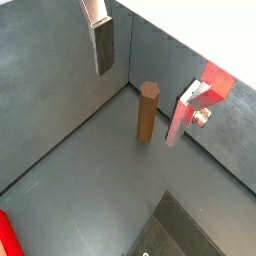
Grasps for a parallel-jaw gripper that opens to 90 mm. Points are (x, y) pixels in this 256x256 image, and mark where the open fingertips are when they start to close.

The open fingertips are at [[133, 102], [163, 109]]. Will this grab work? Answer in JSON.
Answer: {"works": true}

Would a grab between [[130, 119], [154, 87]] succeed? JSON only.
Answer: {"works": true}

